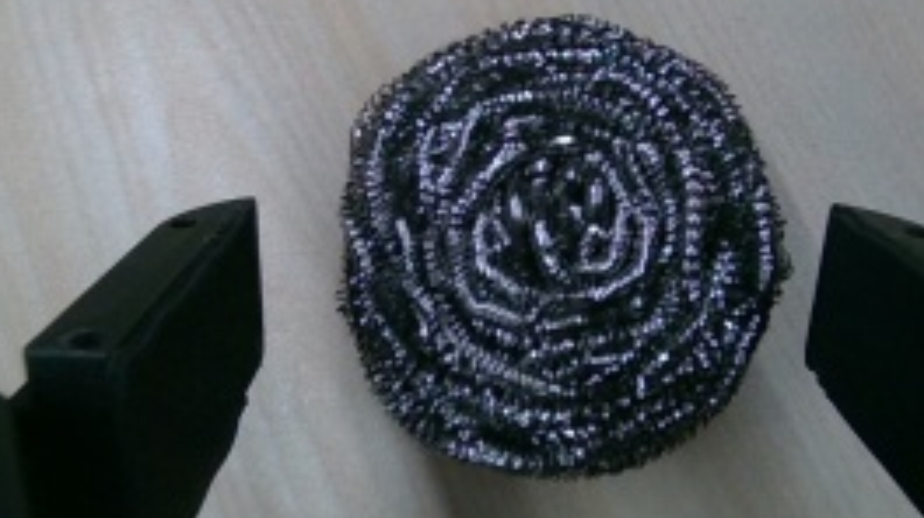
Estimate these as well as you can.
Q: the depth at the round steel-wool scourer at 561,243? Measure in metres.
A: 0.092m
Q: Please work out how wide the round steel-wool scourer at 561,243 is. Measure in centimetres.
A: 5.5cm
